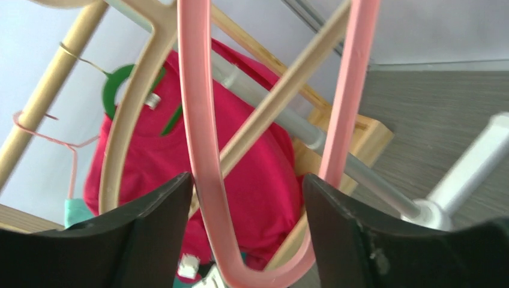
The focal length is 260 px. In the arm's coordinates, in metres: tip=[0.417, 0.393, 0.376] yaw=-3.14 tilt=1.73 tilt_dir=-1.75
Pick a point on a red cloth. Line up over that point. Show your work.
Red cloth: pixel (262, 183)
Spot straight below the gripper: below the picture
Error right in the picture ≈ -0.198 m
Error up in the picture ≈ 0.293 m
Picture right, in the arm's axes = (cos(yaw), sin(yaw)) = (cos(-3.14), sin(-3.14)) = (-1.000, -0.002)
Picture up, in the arm's axes = (-sin(yaw), cos(yaw)) = (0.002, -1.000)
Move = error right · picture right + error up · picture up = -0.198 · (-1.000, -0.002) + 0.293 · (0.002, -1.000) = (0.199, -0.293) m
Goal = tip + move = (0.417, 0.393) + (0.199, -0.293) = (0.616, 0.100) m
Distance to move = √(0.199² + (-0.293)²) = 0.354 m
Already lined up (within 0.02 m)? 0.354 ≥ 0.02, so no
